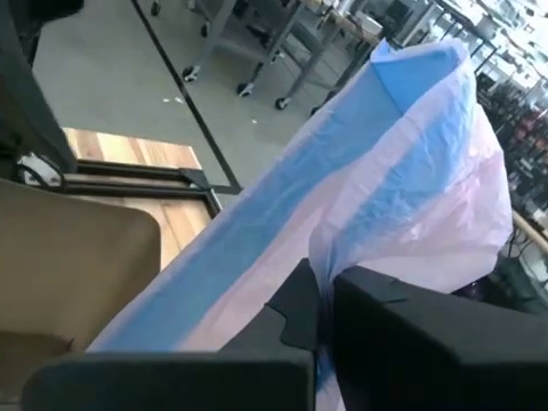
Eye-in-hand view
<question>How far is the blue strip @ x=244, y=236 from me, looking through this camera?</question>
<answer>It's roughly 0.124 m from the lens.</answer>
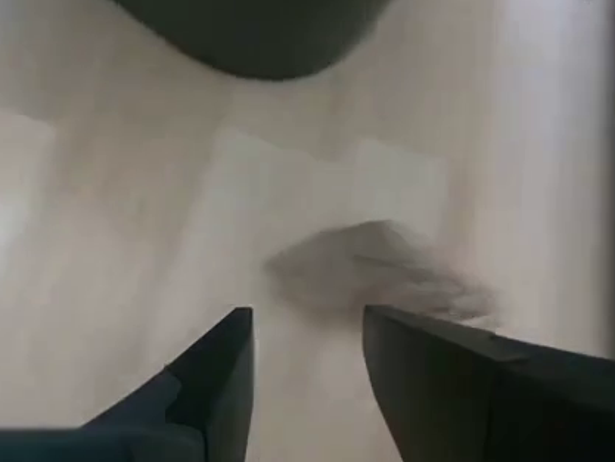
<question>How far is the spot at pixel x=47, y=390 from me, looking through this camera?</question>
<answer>It's roughly 0.110 m from the lens.</answer>
